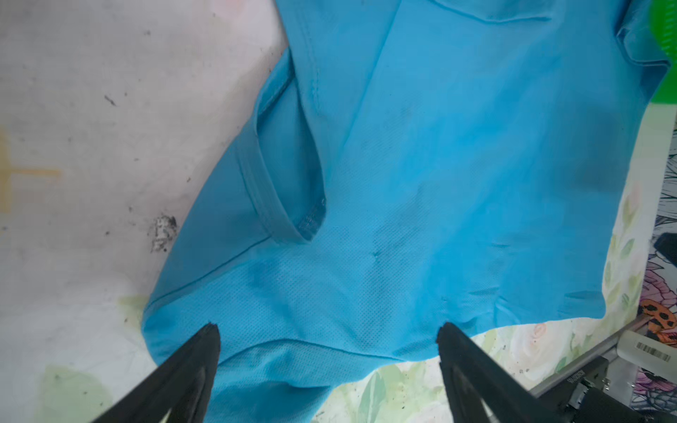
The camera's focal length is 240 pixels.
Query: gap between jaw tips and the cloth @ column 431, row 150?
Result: 0.141 m
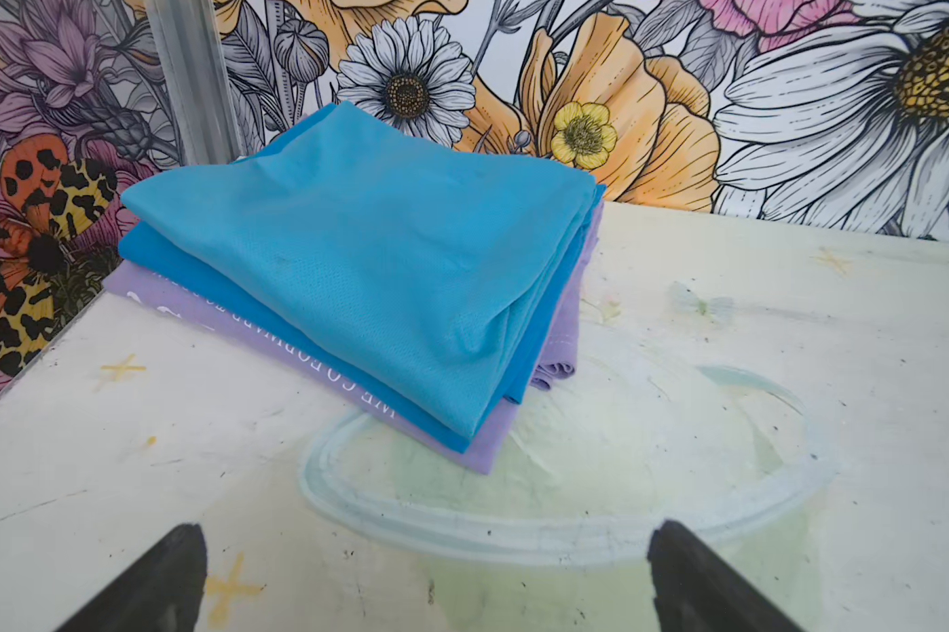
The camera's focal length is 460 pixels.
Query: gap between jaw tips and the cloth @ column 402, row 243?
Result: 0.164 m
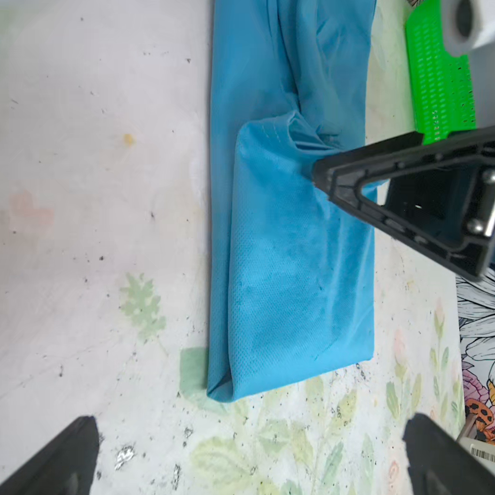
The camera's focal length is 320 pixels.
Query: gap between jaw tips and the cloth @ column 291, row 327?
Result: 0.129 m
